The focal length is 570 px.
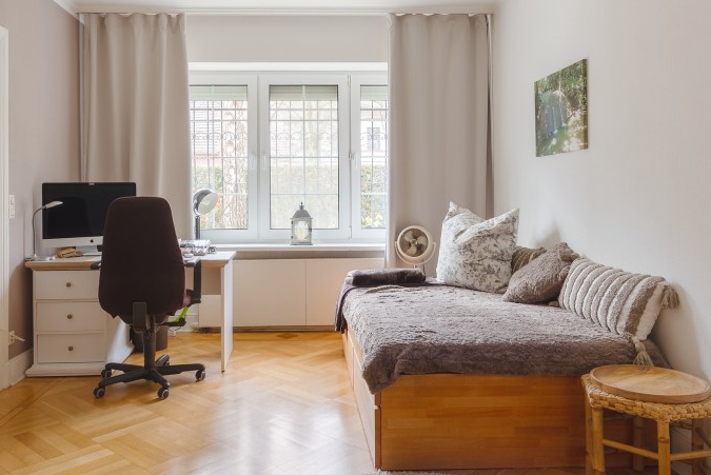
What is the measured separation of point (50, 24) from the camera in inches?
147

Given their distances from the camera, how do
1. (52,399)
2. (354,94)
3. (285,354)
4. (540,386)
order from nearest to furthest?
(540,386) → (52,399) → (285,354) → (354,94)

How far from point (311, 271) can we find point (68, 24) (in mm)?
2598

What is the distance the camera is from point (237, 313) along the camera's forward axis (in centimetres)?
453

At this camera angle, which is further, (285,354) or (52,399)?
(285,354)

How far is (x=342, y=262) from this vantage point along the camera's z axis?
4579 mm

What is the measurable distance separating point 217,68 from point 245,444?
10.6 feet

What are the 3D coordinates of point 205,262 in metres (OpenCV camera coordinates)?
(-0.93, 0.15, 3.49)

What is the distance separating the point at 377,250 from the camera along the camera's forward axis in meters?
4.59

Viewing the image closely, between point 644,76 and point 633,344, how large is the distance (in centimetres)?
114

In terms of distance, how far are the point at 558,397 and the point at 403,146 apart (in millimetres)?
2539

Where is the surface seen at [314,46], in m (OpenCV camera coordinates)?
(-0.33, -1.53, 4.46)

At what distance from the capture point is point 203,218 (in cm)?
491

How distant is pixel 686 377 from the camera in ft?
6.72

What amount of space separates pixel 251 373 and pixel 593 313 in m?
2.01

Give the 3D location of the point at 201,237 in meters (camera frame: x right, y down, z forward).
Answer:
(-1.31, 0.00, 4.80)

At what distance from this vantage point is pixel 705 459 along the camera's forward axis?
7.05 ft

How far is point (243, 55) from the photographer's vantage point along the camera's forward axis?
4.45 meters

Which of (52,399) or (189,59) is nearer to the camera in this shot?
(52,399)

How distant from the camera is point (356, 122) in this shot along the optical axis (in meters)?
4.89

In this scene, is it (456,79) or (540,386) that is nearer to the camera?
(540,386)

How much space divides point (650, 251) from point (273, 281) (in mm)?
2838

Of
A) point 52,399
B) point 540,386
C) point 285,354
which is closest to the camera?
point 540,386
